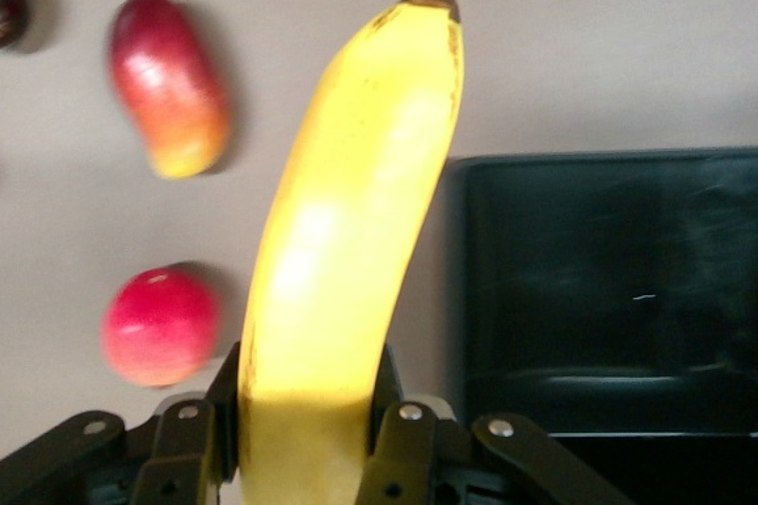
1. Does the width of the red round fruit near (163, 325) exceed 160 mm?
no
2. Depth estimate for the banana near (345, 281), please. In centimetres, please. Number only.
11.8
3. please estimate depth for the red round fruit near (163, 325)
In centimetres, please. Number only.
33.0
